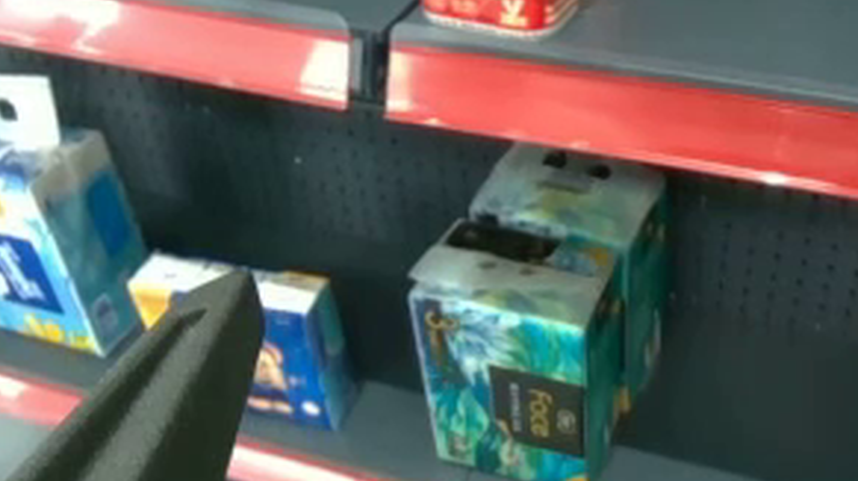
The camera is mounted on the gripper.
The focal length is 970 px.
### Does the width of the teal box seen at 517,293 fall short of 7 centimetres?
no

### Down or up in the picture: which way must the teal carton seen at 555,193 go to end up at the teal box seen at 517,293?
down

